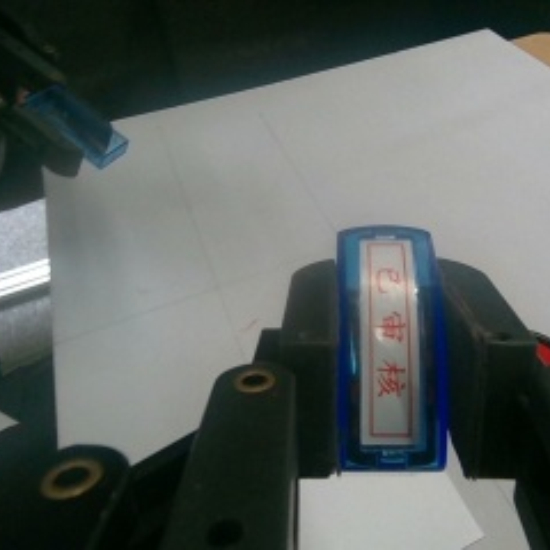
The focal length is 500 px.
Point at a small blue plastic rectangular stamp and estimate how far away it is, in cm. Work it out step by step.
Pixel: (390, 301)
Opposite edges: (390, 227), (393, 468)
Size in the image = √((393 − 390)² + (468 − 227)²) = 241 px
Real size ≈ 4.6 cm
Depth = focal length × real size / size in the image = 500 × 4.6 / 241 = 9.5 cm
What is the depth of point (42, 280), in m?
1.265
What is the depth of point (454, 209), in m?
0.376
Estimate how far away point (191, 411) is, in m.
0.278
